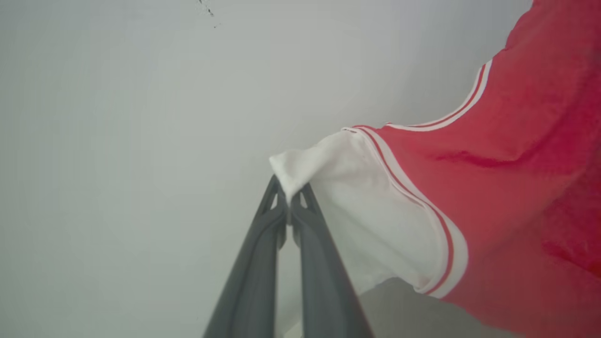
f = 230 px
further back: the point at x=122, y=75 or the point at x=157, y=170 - the point at x=157, y=170
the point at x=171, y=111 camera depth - 13.5 inches
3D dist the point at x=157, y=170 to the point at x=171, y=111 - 3.9 inches
